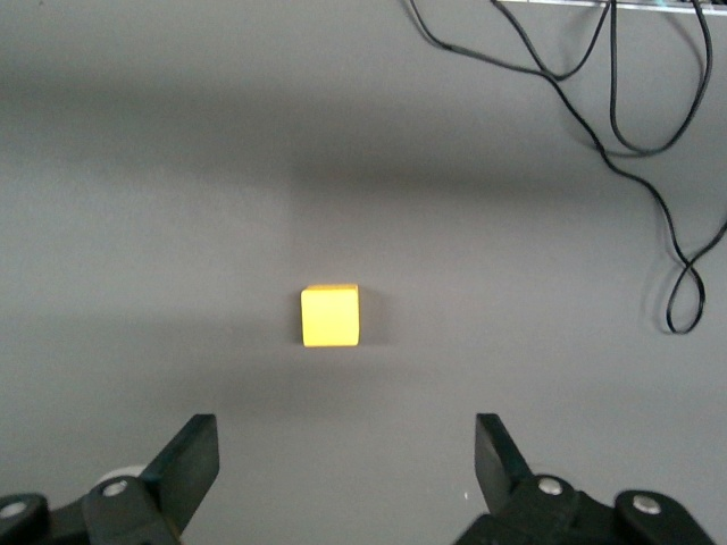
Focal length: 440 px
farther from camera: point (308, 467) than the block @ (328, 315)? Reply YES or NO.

YES.

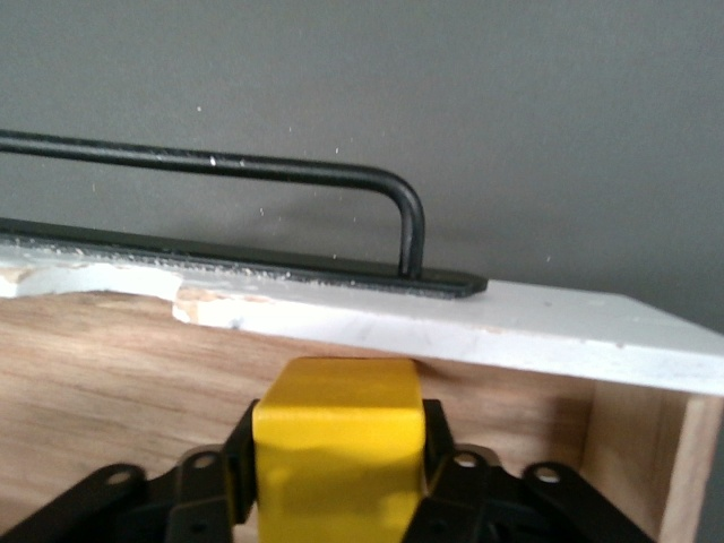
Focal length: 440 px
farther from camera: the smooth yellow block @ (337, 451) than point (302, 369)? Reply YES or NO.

NO.

